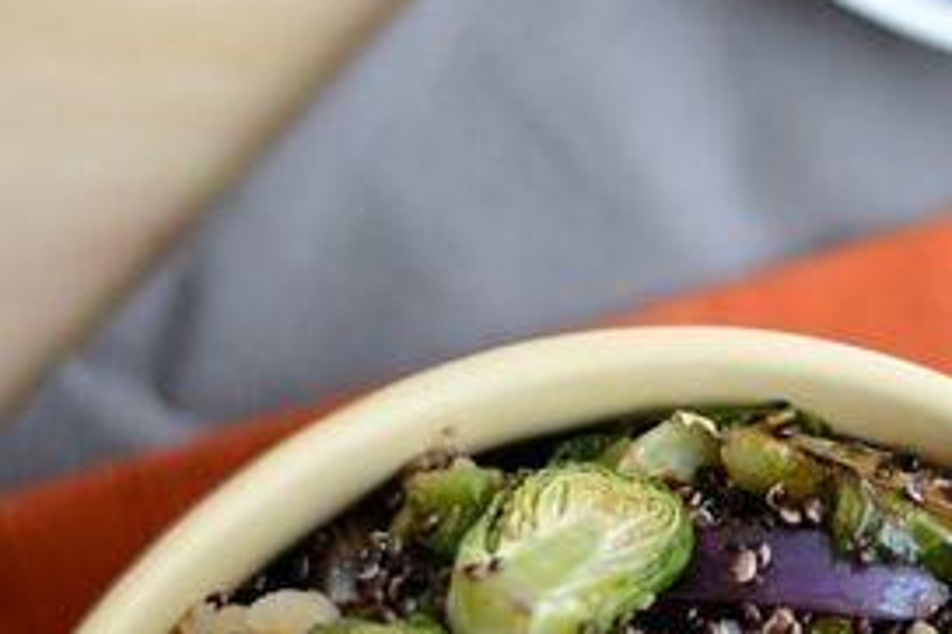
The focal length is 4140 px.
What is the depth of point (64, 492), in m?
0.485
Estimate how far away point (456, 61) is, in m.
0.506
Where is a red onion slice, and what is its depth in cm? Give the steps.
Location: (799, 576)
Opposite edges: (691, 558), (950, 593)
Size in pixels = √((950 − 691)² + (593 − 558)²) = 261 px
Physical size ≈ 2.5 cm
Depth = focal length × physical size / size in pixels = 4140 × 2.5 / 261 = 39.7 cm
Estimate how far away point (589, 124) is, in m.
0.509
